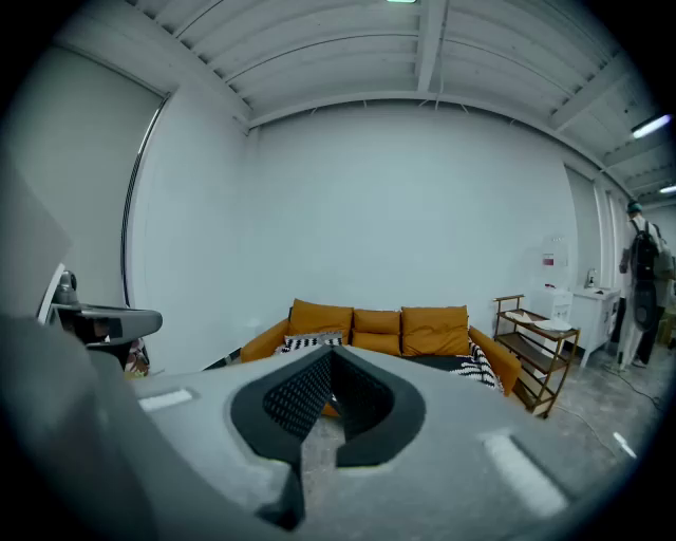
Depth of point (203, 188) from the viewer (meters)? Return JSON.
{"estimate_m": 1.07}
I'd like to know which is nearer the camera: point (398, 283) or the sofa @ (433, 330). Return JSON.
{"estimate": "sofa @ (433, 330)"}
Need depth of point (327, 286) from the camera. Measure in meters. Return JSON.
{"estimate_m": 1.40}
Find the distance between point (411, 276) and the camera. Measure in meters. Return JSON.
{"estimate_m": 1.24}
